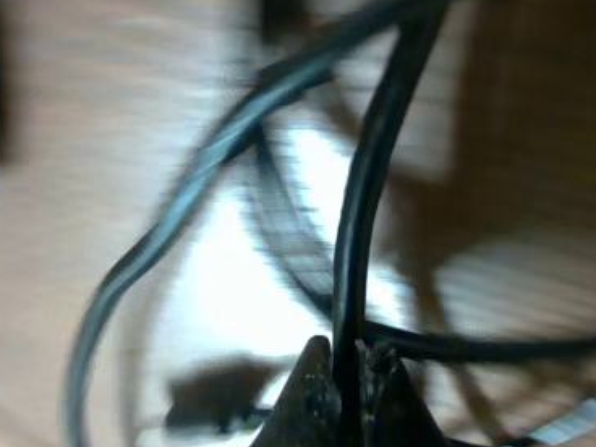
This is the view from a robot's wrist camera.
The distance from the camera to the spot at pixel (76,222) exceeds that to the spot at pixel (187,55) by 3.2 centimeters.
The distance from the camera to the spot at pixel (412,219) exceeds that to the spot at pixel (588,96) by 2.1 centimeters.
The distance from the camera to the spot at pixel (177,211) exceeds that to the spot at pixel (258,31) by 2.7 centimeters.
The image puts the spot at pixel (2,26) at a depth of 11.2 centimeters.
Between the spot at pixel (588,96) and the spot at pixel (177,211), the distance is 8.5 centimeters.
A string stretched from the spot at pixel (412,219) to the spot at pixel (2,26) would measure 9.4 centimeters.
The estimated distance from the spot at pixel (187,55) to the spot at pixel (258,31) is 1.6 centimeters.
